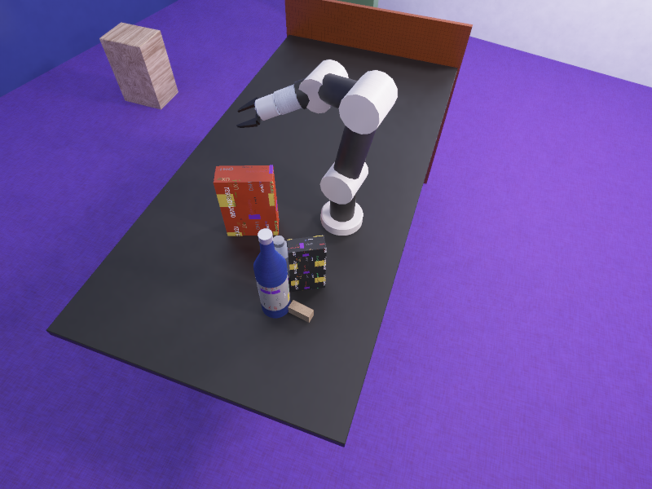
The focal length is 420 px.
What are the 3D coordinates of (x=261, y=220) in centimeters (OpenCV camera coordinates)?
(-18.4, -6.8, 119.4)

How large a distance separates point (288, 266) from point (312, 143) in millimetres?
574

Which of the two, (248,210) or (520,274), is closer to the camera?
(248,210)

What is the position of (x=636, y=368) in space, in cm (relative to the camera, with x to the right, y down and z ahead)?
(128.9, 51.5, 174.7)

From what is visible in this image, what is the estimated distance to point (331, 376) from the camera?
0.997 m

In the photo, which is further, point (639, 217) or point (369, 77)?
point (639, 217)

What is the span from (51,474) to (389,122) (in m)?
1.748

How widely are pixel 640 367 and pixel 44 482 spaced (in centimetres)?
232.5

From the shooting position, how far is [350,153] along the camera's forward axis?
102.2 centimetres

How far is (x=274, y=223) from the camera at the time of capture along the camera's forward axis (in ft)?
3.964

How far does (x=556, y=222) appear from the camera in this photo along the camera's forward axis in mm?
2222

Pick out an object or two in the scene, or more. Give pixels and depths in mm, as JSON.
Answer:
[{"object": "bottle", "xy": [271, 277], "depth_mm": 936}, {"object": "box", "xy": [301, 310], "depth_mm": 1067}]

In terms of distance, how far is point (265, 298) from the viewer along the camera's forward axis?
1014 mm

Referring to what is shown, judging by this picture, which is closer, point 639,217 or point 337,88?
point 337,88

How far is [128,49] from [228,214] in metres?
1.870

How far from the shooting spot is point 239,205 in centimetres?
114.2

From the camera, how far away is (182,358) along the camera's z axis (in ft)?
3.341

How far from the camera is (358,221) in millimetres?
1243
